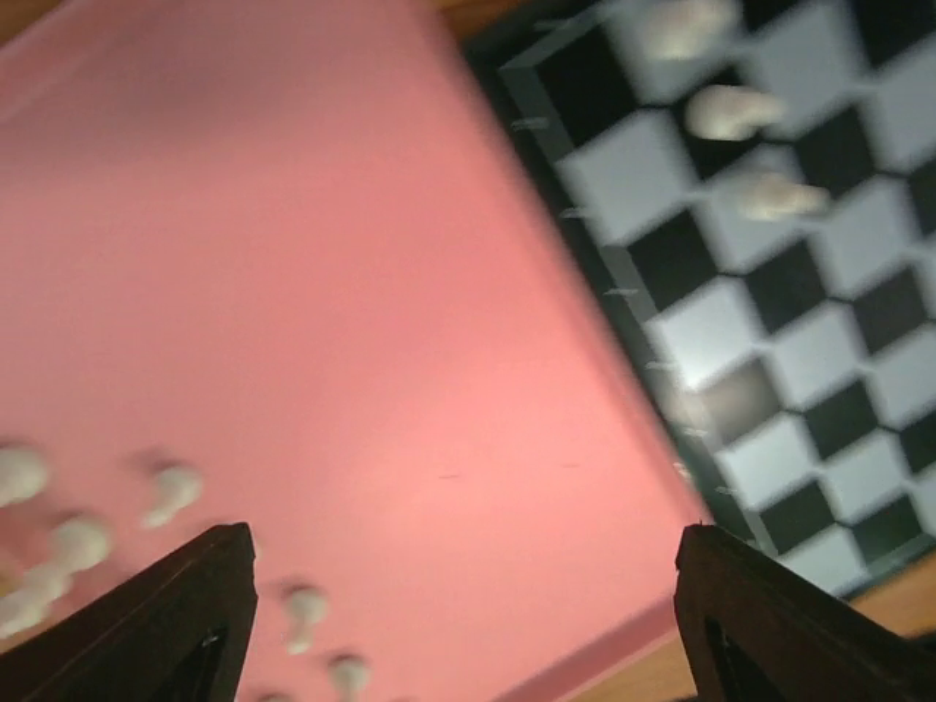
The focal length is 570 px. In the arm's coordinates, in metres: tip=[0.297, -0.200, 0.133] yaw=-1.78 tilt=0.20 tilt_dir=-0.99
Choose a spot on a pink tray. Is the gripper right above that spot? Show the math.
Pink tray: pixel (287, 277)
Where the gripper would land: (419, 357)
Error right in the picture ≈ -0.044 m
Error up in the picture ≈ 0.029 m
Picture right, in the arm's axes = (cos(yaw), sin(yaw)) = (cos(-1.78), sin(-1.78)) = (-0.208, -0.978)
Picture up, in the arm's axes = (-sin(yaw), cos(yaw)) = (0.978, -0.208)
Move = error right × picture right + error up × picture up = -0.044 × (-0.208, -0.978) + 0.029 × (0.978, -0.208) = (0.038, 0.037) m
Target = tip + move = (0.297, -0.200) + (0.038, 0.037) = (0.335, -0.163) m
Distance to move = √(0.038² + 0.037²) = 0.053 m
Lined up (within 0.02 m)? 0.053 ≥ 0.02, so no
